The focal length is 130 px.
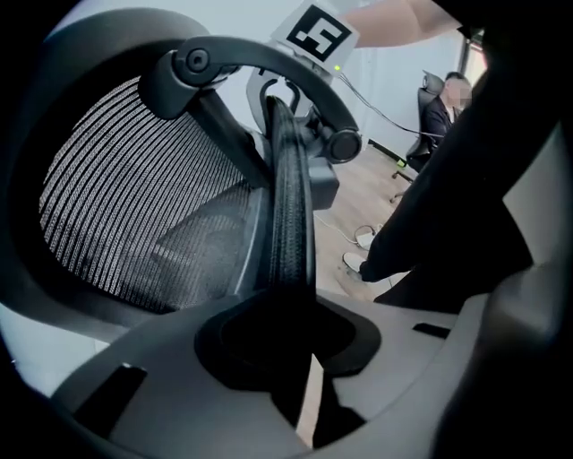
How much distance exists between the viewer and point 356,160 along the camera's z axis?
157.1 cm

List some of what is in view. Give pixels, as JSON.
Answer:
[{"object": "mesh backrest", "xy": [134, 202]}]

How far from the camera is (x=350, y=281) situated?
0.921m

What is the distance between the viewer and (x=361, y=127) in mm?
1634

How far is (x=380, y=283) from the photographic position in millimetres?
861
